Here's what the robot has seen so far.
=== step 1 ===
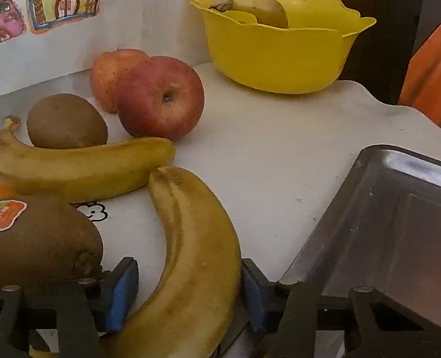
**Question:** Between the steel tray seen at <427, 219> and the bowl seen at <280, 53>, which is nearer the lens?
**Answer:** The steel tray

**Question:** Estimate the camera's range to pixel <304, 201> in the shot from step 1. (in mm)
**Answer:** Approx. 238 mm

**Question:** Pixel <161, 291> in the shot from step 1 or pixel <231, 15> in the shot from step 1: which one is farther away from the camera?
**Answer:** Pixel <231, 15> in the shot from step 1

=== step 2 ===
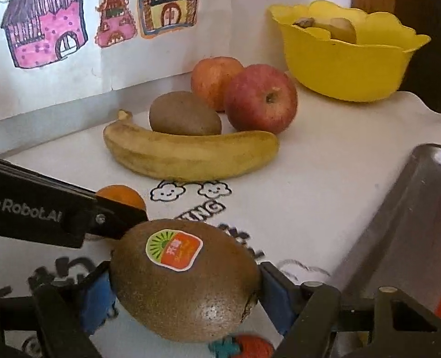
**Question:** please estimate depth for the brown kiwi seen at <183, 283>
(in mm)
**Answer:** Approx. 110 mm

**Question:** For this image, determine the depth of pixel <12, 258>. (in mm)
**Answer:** Approx. 184 mm

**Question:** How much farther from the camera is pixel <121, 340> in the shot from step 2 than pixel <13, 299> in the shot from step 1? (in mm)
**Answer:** 75 mm

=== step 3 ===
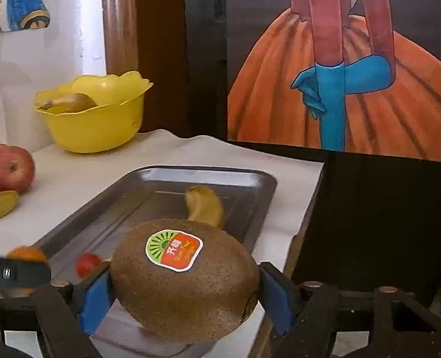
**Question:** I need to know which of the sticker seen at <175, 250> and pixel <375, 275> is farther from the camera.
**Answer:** Pixel <375, 275>

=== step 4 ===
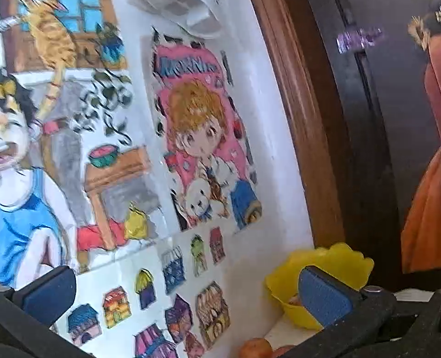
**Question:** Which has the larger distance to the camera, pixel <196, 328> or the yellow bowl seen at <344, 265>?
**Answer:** The yellow bowl seen at <344, 265>

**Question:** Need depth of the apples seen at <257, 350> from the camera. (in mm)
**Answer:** Approx. 554 mm

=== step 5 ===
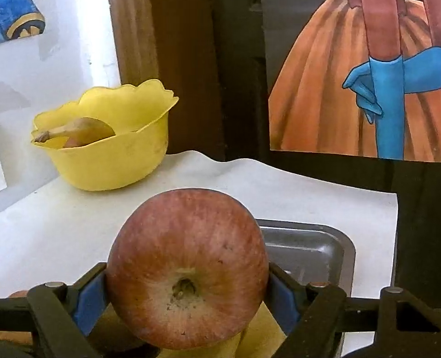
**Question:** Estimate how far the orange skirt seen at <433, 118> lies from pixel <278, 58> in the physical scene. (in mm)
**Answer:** Approx. 367 mm

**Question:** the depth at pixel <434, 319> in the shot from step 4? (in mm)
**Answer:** Approx. 68 mm

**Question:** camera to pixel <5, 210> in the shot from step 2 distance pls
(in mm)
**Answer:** Approx. 100 mm

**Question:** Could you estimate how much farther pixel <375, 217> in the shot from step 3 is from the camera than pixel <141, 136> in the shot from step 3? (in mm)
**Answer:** Approx. 271 mm

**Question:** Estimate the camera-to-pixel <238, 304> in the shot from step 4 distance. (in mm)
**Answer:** Approx. 628 mm

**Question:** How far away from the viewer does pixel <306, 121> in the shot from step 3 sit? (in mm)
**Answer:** Approx. 855 mm

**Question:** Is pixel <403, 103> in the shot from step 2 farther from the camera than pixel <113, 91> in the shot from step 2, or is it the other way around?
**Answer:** Pixel <403, 103> in the shot from step 2

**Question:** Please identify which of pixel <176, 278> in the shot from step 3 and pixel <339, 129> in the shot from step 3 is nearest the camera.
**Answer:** Pixel <176, 278> in the shot from step 3

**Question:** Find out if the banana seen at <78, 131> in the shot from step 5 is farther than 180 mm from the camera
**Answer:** Yes

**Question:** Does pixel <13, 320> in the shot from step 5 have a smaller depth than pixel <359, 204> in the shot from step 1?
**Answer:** Yes

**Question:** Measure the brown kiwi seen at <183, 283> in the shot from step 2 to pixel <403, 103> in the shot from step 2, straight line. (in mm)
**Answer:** Approx. 471 mm

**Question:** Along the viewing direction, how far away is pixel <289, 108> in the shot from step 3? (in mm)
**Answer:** Approx. 851 mm

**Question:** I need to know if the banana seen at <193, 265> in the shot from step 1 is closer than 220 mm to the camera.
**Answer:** Yes

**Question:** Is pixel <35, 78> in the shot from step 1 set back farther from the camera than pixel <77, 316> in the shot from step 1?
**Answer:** Yes

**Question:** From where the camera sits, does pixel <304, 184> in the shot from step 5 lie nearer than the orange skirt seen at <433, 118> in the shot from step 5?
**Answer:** Yes

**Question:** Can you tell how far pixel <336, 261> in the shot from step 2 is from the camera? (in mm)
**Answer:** Approx. 203 mm

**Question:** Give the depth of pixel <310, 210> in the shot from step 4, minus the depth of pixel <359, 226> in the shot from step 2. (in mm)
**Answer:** 541 mm

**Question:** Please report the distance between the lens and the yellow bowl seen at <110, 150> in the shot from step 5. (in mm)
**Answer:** Approx. 399 mm

